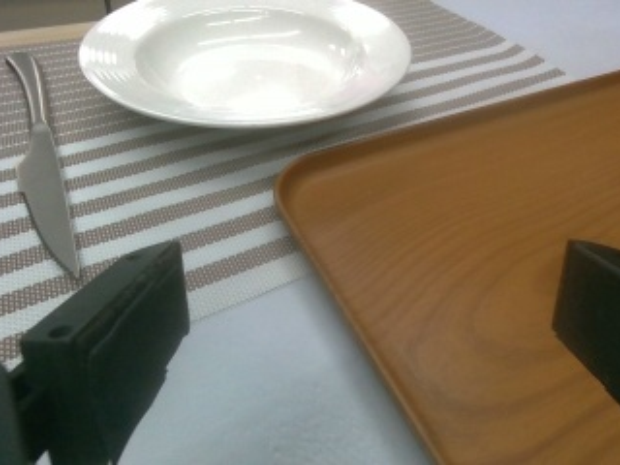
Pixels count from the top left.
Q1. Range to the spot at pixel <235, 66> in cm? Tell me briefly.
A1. I'd estimate 31.1 cm.

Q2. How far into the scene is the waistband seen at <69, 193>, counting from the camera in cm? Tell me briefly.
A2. I can't tell, because I don't see any waistband.

